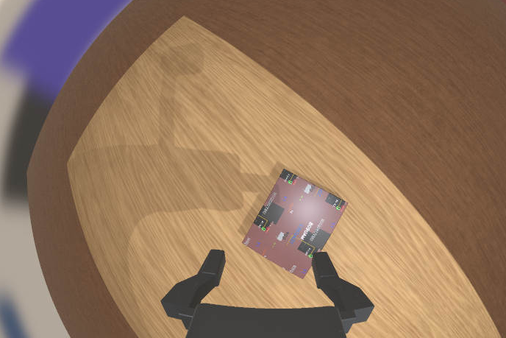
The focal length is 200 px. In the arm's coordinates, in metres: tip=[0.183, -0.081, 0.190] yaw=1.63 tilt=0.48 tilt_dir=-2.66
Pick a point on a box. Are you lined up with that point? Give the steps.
Box: pixel (294, 223)
Where the gripper would land: (290, 233)
Offset right in the image: about 0.006 m
Offset up in the image: about 0.014 m
Image right, in the arm's axes = (cos(yaw), sin(yaw)) = (cos(1.63), sin(1.63)) = (-0.059, 0.998)
Image up, in the arm's axes = (-sin(yaw), cos(yaw)) = (-0.998, -0.059)
Move = offset right * image right + offset up * image up = 0.006 * (-0.059, 0.998) + 0.014 * (-0.998, -0.059) = (-0.014, 0.005) m
New position = tip + move = (0.183, -0.081) + (-0.014, 0.005) = (0.169, -0.076) m
Distance to move = sqrt((-0.014)^2 + 0.005^2) = 0.015 m
Lined up (within 0.02 m)? 0.015 < 0.02, so yes
